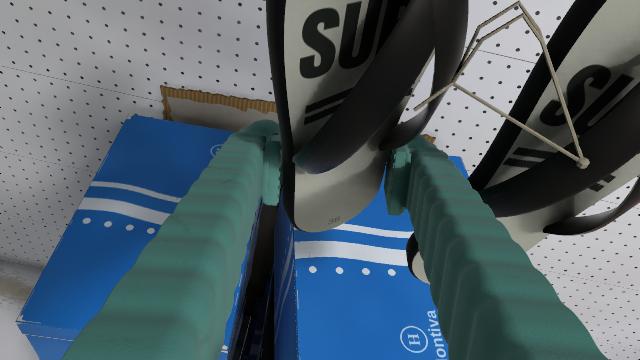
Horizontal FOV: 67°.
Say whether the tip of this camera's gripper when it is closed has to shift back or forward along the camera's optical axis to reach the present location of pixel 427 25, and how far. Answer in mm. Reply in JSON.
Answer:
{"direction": "back", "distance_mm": 126}

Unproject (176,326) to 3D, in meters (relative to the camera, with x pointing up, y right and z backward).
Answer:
(-0.028, -0.028, -0.094)

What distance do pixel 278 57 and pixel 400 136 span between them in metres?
0.090

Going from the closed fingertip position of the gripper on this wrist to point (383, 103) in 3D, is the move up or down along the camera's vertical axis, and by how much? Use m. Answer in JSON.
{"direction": "up", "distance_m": 0.022}

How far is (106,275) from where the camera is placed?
1.722 ft

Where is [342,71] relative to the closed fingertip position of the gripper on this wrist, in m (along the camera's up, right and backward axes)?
(0.039, 0.000, 0.089)

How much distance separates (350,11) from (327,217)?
159 millimetres

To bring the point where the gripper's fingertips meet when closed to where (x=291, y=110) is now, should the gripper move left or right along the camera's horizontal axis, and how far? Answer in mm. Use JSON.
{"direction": "left", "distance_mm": 22}

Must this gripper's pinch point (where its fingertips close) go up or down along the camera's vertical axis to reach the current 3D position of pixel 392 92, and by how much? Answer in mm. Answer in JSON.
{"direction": "up", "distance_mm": 25}

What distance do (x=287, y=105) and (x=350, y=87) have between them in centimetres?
3.2

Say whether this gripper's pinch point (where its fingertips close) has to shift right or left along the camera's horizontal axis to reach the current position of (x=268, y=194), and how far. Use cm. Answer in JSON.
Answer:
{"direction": "left", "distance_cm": 3.9}

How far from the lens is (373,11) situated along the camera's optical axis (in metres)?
0.194

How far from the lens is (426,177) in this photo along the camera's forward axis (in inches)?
8.93

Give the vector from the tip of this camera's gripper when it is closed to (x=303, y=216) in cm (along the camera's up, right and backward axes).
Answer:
(-3.2, -2.0, 0.0)

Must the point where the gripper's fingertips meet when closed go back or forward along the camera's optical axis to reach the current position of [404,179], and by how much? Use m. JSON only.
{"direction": "back", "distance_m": 0.033}

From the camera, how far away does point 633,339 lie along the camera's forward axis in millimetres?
1034

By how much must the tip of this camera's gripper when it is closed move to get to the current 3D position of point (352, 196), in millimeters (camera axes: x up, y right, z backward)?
(-20, 12, -9)

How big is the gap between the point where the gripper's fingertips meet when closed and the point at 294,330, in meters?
0.227

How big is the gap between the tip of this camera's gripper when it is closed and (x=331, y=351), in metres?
0.219

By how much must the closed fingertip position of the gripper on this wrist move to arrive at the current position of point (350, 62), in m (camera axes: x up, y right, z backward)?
(0.042, 0.004, 0.091)
